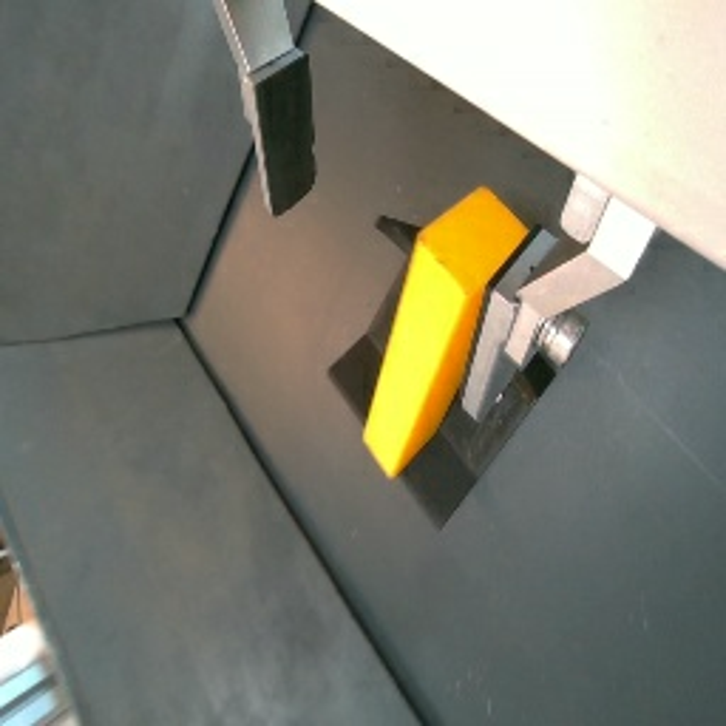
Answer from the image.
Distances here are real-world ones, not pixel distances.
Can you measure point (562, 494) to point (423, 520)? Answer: About 104 millimetres.
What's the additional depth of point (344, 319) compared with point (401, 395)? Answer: About 118 millimetres.
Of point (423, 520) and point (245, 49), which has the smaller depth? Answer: The closer one is point (245, 49).
